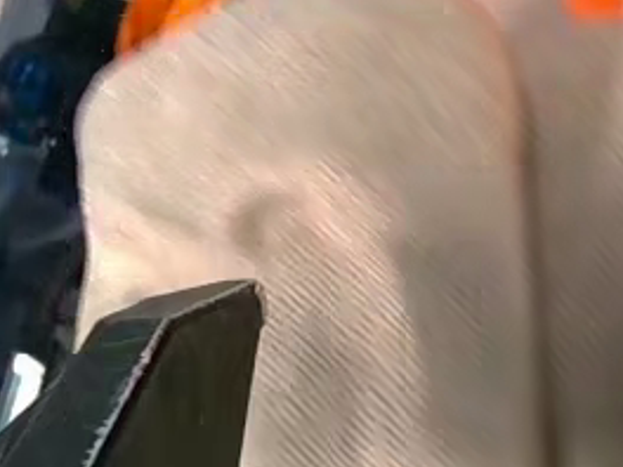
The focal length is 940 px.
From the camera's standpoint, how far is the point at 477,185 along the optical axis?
12.7 cm

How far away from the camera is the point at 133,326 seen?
0.273ft

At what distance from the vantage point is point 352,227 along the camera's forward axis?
126 mm

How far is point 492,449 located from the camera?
112 millimetres

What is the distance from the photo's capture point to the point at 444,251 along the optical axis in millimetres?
122

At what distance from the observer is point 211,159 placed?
0.465ft

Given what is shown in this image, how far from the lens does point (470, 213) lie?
0.124m

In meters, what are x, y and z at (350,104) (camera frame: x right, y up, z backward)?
(0.006, 0.018, -0.135)

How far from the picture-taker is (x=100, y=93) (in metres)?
0.162

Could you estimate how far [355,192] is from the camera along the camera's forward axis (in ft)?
0.418
